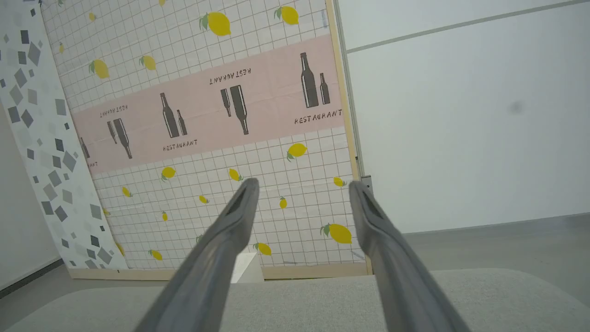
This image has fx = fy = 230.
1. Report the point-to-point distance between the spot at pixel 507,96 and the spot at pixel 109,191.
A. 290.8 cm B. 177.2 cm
B
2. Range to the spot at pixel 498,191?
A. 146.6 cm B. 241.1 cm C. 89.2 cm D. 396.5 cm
C
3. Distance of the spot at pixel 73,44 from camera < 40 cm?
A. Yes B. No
B
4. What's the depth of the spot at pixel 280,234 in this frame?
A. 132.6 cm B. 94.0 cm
B
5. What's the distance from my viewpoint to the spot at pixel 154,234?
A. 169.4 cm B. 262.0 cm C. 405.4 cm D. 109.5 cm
D
